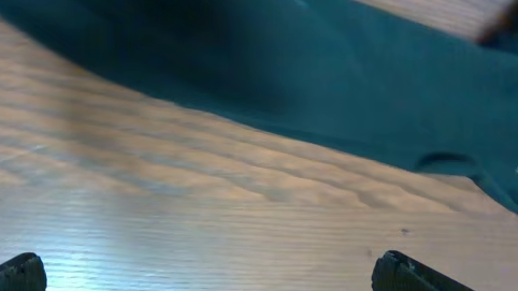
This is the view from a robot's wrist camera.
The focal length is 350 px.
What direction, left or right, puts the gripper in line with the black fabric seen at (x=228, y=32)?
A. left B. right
B
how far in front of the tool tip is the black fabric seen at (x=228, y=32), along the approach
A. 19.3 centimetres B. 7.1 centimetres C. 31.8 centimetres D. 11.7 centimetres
A
